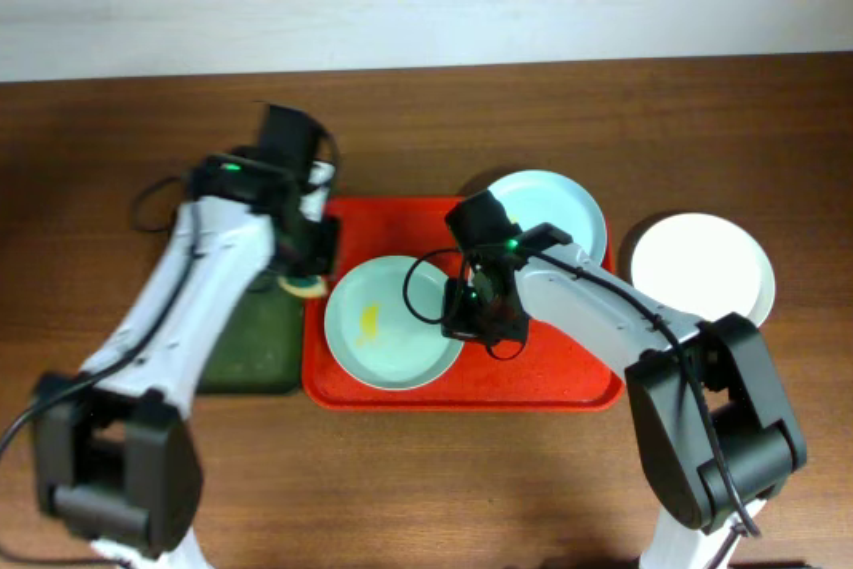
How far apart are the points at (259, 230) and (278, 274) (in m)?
0.211
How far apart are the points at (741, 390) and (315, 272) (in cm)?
41.2
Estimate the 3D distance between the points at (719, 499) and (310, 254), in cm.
44.0
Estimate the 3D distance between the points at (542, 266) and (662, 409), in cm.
19.3
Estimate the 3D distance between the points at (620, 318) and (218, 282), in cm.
29.5
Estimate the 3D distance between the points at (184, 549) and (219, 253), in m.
0.248
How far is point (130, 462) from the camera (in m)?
0.445
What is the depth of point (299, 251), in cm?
71.5
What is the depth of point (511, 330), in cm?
83.7
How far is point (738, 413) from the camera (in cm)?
50.4
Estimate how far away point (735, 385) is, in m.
0.523
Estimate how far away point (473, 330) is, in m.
0.827
